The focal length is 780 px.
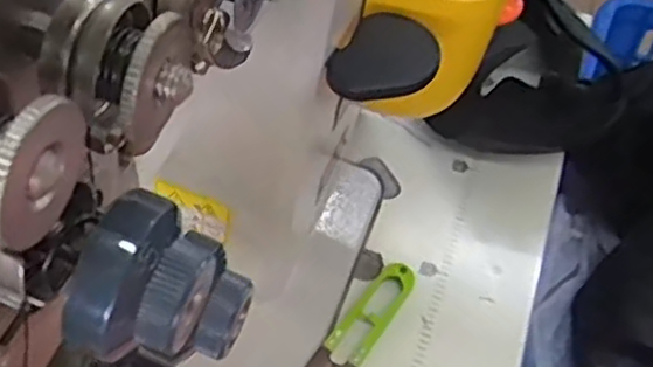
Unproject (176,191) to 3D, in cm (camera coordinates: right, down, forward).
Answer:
(-8.7, 0.4, 44.9)

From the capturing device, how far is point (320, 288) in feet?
1.73

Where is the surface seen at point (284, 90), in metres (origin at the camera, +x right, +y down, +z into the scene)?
(-0.020, -0.043, 0.366)

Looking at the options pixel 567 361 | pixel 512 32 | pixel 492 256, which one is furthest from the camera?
pixel 567 361

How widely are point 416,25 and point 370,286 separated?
0.681 ft

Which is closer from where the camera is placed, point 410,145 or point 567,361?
point 410,145

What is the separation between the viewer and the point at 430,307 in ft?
1.72

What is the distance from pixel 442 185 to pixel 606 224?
34.7 centimetres

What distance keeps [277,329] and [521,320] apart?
157mm

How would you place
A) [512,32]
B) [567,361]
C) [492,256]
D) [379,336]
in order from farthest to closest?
[567,361], [512,32], [492,256], [379,336]

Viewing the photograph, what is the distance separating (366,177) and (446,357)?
150 mm

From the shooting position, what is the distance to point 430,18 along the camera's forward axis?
1.308ft

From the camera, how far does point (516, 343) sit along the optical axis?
51.4 centimetres

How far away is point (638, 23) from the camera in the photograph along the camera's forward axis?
1.01 m

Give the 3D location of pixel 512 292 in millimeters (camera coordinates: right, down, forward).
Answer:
(119, 71, 536)

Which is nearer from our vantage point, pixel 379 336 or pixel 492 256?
pixel 379 336

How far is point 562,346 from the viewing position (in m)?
0.79

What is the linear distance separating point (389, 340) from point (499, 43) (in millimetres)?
265

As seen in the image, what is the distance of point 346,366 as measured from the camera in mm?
490

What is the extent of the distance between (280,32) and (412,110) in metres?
0.15

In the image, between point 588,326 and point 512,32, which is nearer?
point 512,32

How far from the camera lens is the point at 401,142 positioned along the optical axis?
0.61 meters

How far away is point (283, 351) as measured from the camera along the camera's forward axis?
0.49 meters
